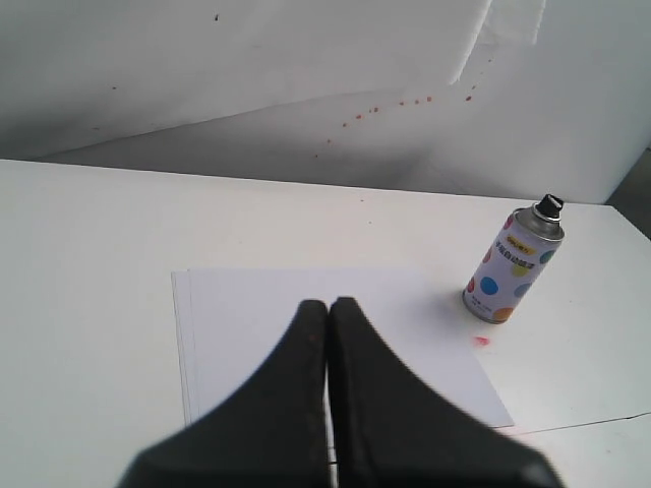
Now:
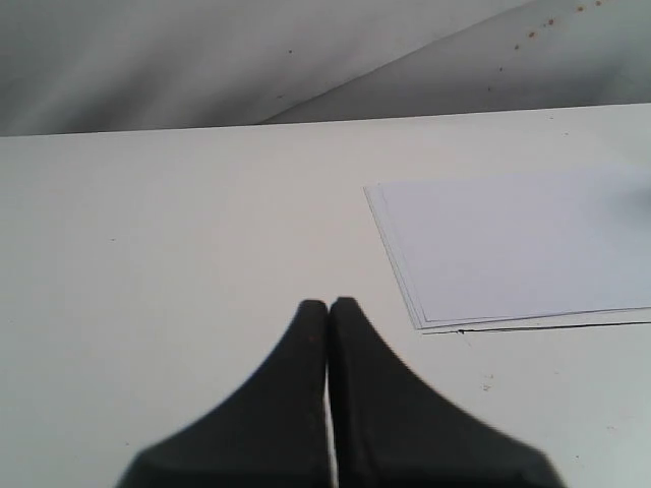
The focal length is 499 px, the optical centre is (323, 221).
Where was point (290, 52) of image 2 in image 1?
[114, 87]
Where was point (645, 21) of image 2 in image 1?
[451, 123]
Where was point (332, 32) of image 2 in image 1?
[164, 77]
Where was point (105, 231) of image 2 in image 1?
out of view
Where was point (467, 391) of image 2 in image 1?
out of view
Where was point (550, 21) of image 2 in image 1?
[375, 109]
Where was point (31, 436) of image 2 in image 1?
out of view
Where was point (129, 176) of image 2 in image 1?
out of view
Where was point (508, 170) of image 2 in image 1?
[314, 263]
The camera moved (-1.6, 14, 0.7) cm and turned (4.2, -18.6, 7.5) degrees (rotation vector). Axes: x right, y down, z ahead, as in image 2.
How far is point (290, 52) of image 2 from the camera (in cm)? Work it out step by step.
In image 1: (114, 87)
Lens distortion: small
Corrected for the turn = (114, 87) rotated by (-4.2, 18.6, -7.5) degrees = (277, 150)
Parallax in y = 150 - 52 = 98 px
Pixels from centre = 150 - 221 = -71 px
Depth = (focal length × move down - pixels from centre × move ahead) / parallax = (499 × 14 - (-71) × 0.7) / 98 = (6986 - (-49.7)) / 98 = 7035.7 / 98 = 71.8 cm
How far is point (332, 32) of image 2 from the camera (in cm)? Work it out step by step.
In image 1: (164, 77)
Lens distortion: small
Corrected for the turn = (164, 77) rotated by (-4.2, 18.6, -7.5) degrees = (318, 133)
Parallax in y = 133 - 32 = 101 px
Pixels from centre = 133 - 221 = -88 px
Depth = (focal length × move down - pixels from centre × move ahead) / parallax = (499 × 14 - (-88) × 0.7) / 101 = (6986 - (-61.6)) / 101 = 7047.6 / 101 = 69.8 cm
